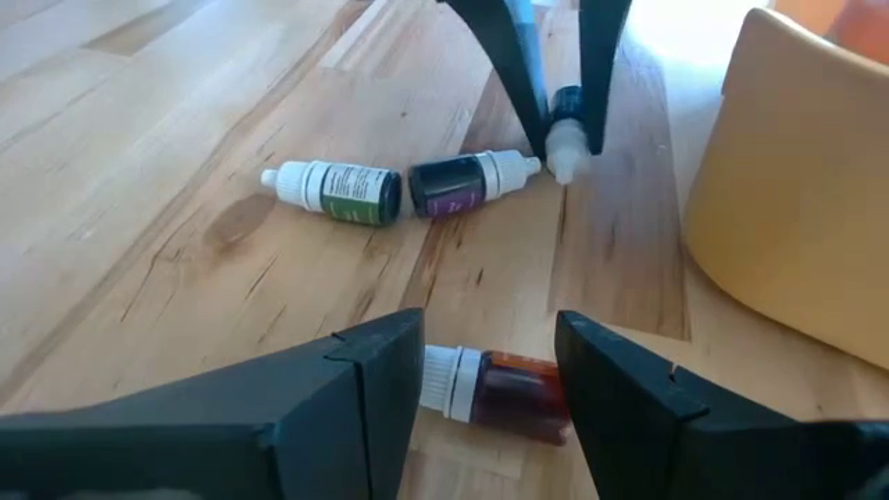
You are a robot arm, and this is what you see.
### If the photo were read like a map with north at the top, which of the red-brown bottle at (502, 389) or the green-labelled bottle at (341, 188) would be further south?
the red-brown bottle

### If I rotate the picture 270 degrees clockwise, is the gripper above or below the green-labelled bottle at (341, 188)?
above

